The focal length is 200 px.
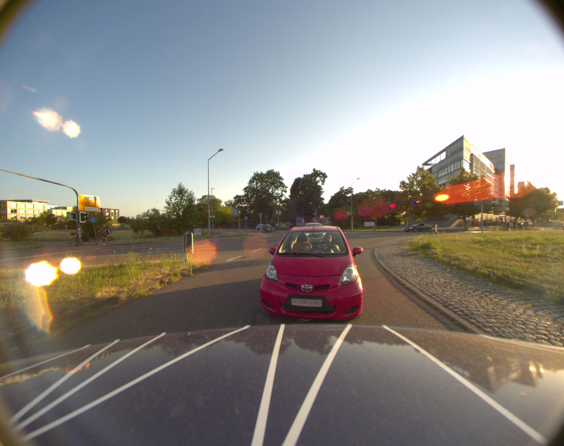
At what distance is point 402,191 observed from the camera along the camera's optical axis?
43.4m

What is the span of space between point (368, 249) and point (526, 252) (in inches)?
236

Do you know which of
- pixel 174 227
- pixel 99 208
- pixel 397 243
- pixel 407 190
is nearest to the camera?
pixel 397 243

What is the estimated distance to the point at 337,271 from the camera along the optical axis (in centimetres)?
314

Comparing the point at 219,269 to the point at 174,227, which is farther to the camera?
the point at 174,227

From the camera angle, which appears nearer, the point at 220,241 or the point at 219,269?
the point at 219,269

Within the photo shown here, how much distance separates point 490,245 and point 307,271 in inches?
481

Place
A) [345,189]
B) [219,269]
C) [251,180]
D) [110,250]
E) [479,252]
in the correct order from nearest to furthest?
[219,269] → [479,252] → [110,250] → [251,180] → [345,189]

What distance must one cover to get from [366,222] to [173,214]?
55873 mm

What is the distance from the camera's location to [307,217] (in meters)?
51.6

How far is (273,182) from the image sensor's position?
218 feet

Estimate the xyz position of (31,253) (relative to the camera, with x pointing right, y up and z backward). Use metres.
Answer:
(-18.77, -2.08, -14.77)

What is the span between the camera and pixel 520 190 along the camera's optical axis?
5192cm

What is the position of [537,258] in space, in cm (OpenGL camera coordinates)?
(815, -107, -634)

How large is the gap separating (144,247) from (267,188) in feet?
173

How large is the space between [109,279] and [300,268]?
5.74 metres

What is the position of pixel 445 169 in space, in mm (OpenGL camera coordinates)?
(62961, 21575, -76525)

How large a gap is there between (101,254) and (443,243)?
835 inches

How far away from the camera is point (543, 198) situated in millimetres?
48237

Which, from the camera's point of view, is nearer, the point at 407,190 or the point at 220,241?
the point at 220,241

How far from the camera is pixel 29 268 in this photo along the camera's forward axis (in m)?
8.58

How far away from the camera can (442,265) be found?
257 inches

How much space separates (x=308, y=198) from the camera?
49.2m
